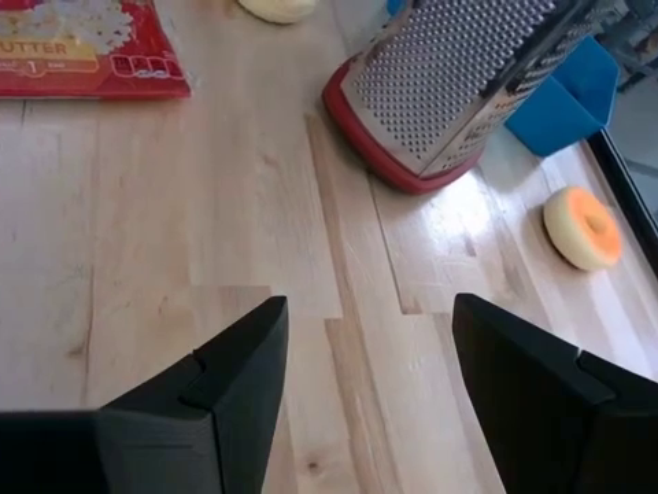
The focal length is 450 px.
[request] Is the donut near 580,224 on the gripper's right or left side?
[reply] right
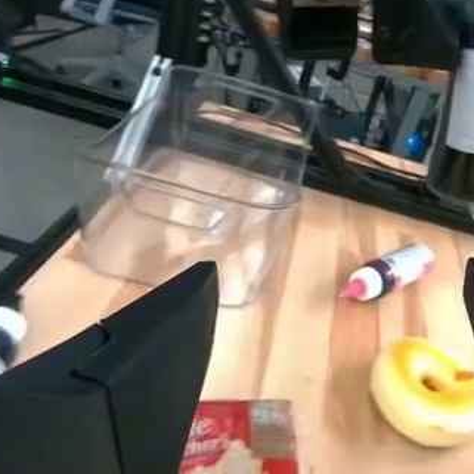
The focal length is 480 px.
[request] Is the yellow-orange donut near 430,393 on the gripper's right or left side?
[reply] right
